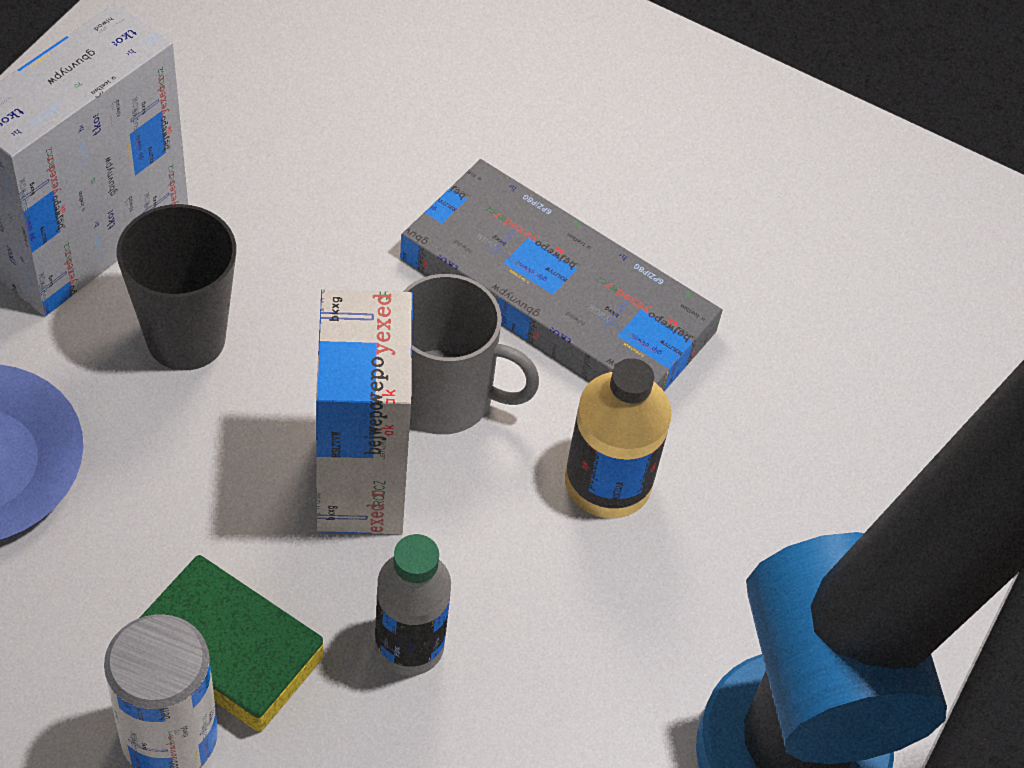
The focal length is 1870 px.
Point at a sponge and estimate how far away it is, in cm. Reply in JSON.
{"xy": [242, 640], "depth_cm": 130.4}
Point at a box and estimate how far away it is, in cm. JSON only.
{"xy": [363, 410], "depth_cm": 125.6}
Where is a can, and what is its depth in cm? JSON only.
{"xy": [162, 693], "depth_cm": 117.7}
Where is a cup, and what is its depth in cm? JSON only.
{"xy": [179, 266], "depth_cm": 145.7}
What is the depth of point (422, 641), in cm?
128.9
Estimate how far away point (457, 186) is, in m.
1.549
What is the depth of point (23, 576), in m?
1.351
